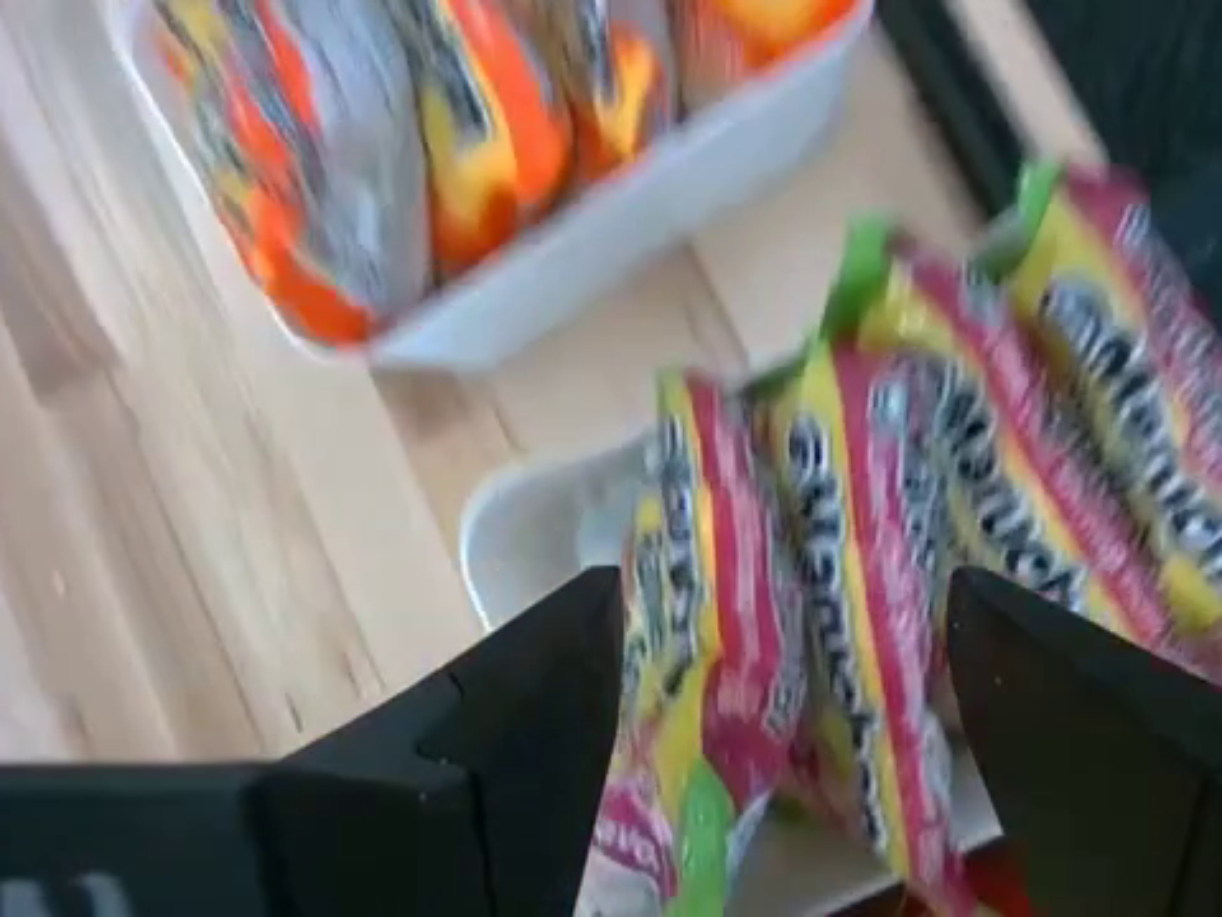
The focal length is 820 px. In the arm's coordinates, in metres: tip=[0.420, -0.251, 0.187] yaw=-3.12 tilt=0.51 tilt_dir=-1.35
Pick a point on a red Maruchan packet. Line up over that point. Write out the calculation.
Red Maruchan packet: at (859, 485)
Going straight down, the gripper lands at: (796, 594)
Error right in the picture ≈ 0.015 m
Error up in the picture ≈ 0.024 m
Picture right, in the arm's axes = (cos(yaw), sin(yaw)) = (cos(-3.12), sin(-3.12)) = (-1.000, -0.022)
Picture up, in the arm's axes = (-sin(yaw), cos(yaw)) = (0.022, -1.000)
Move = error right * picture right + error up * picture up = 0.015 * (-1.000, -0.022) + 0.024 * (0.022, -1.000) = (-0.014, -0.024) m
New position = tip + move = (0.420, -0.251) + (-0.014, -0.024) = (0.406, -0.275) m
Length of the move = sqrt((-0.014)^2 + (-0.024)^2) = 0.028 m
Lined up already (within 0.02 m)? 0.028 >= 0.02, so no
